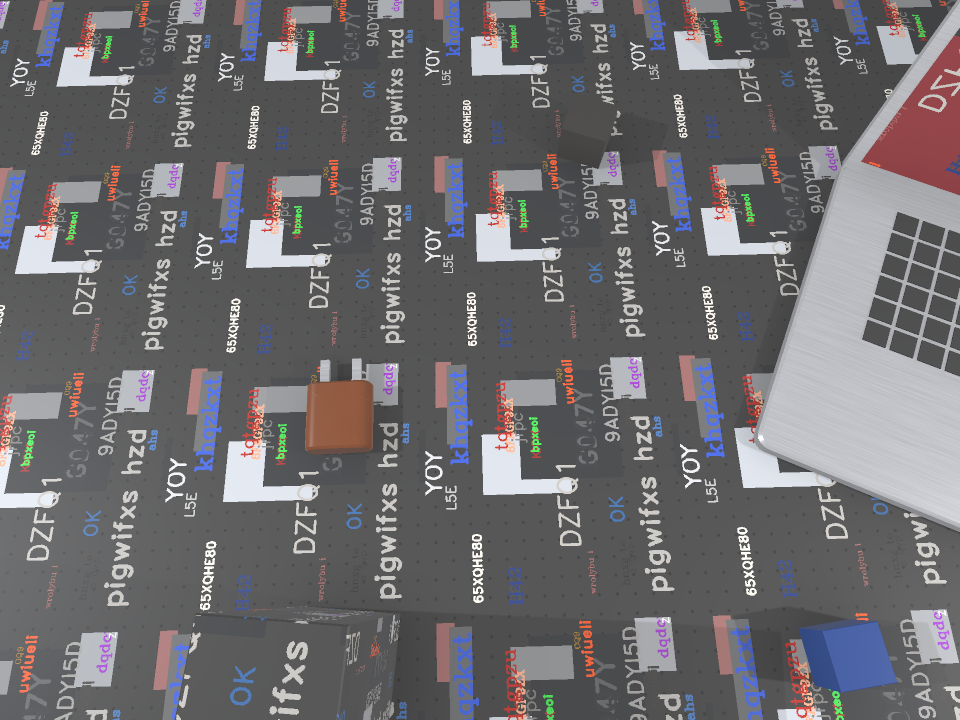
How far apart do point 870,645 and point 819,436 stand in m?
0.129

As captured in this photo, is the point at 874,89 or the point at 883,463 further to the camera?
the point at 874,89

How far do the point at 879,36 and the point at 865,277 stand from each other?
241mm

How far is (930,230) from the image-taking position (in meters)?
0.499

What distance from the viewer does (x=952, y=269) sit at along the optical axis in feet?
1.603

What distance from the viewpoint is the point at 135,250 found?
514 millimetres

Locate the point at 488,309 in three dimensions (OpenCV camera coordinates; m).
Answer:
(0.006, -0.037, 0.495)

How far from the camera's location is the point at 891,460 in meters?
0.444

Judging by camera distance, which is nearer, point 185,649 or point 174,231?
point 185,649

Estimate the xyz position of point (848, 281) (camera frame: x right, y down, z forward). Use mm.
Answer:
(266, -57, 487)

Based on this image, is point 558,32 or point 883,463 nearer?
point 883,463

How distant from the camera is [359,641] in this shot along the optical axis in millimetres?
290

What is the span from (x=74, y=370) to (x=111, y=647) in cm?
19.2

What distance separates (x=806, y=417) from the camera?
45.4cm

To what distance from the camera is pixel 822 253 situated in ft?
1.623

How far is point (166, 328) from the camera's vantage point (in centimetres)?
49.2

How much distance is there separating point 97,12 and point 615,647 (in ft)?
2.169
